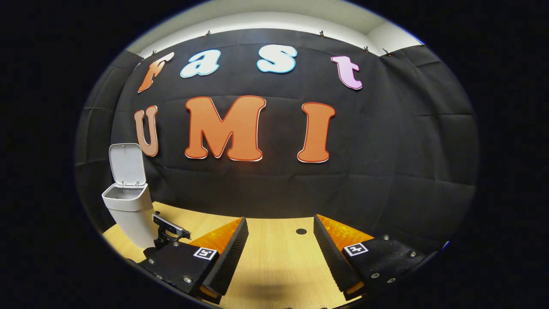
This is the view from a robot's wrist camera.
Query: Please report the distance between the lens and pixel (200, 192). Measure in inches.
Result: Its depth is about 22.9 inches.
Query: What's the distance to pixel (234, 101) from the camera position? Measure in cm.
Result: Around 49.6 centimetres.
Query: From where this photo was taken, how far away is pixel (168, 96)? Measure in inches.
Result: Estimated at 18.3 inches.
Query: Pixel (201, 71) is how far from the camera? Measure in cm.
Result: 46.2 centimetres or so.
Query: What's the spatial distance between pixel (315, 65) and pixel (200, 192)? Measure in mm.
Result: I'd say 902 millimetres.
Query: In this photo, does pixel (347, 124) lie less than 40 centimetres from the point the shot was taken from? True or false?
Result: False.
